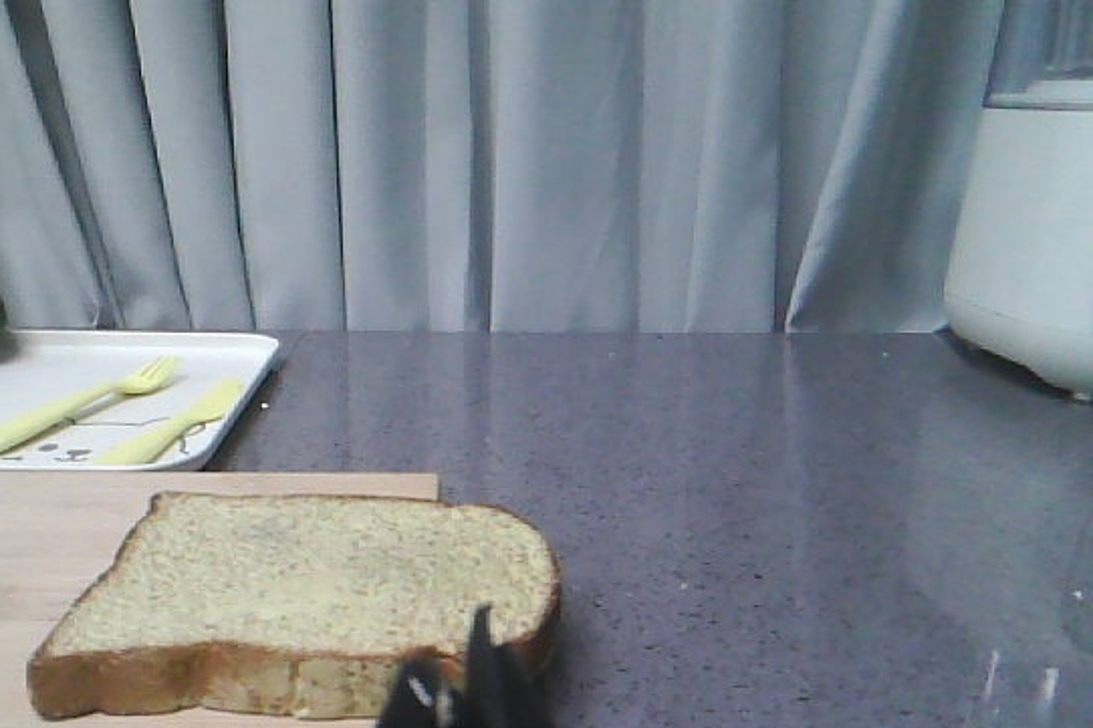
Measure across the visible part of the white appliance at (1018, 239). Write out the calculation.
Real size ≈ 14.8 cm
Endpoints: (1018, 109), (1018, 364)
Size in pixels = 364 - 109 = 255 px
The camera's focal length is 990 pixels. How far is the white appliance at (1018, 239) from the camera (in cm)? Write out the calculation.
Depth = focal length · real size / size in pixels = 990 · 14.8 / 255 = 57.5 cm
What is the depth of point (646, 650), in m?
0.33
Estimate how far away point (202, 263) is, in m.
0.76
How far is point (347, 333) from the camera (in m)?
0.77
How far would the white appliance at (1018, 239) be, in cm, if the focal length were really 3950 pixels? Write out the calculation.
Depth = focal length · real size / size in pixels = 3950 · 14.8 / 255 = 229.3 cm
